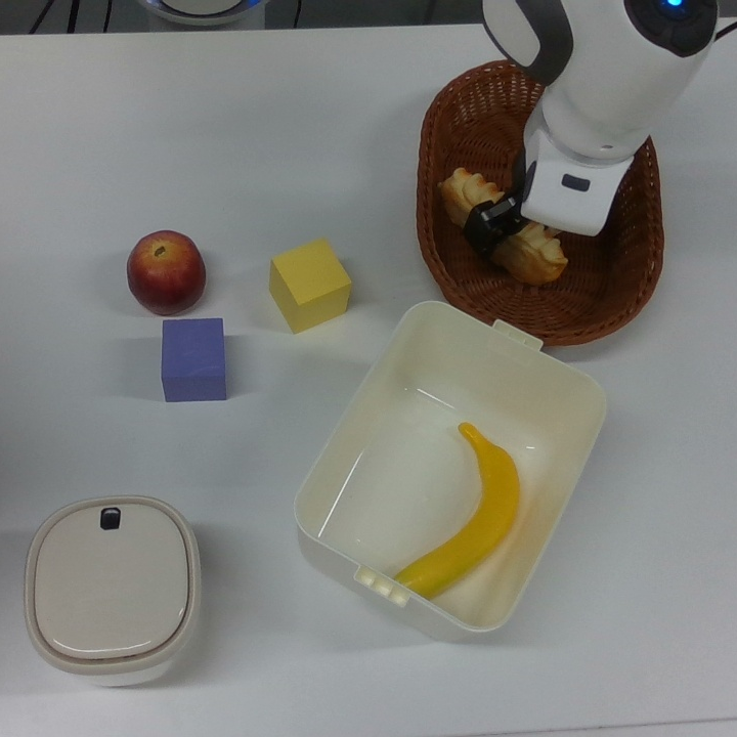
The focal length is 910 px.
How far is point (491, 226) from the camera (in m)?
0.822
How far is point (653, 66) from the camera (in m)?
0.609
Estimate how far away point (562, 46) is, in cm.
65.3
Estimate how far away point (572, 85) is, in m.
0.664
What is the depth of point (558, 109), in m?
0.700
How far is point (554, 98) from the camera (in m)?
0.700
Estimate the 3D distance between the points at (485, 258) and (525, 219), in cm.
7.7
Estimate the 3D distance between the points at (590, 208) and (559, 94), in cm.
9.2
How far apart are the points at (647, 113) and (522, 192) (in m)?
0.163
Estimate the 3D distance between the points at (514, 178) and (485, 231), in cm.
5.4
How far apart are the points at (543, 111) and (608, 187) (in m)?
0.080
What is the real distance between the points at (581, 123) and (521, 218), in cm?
16.9
